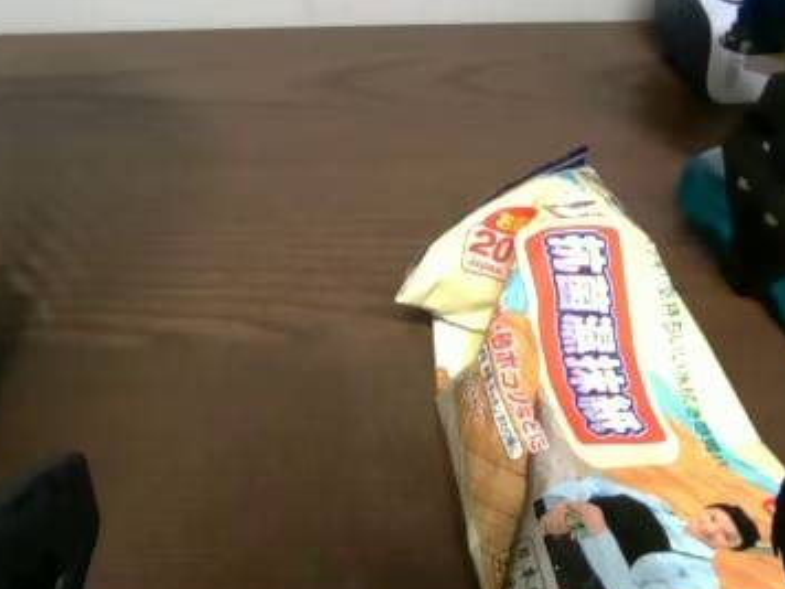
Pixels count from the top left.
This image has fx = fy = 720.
> By how much should the gripper move forward to bring its tips level with the snack bag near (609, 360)?
[A] 19.2cm [B] 12.8cm
[B]
> What left-right shift would put the TCP in line with the snack bag?
[A] right by 6.1cm [B] left by 6.1cm
[A]
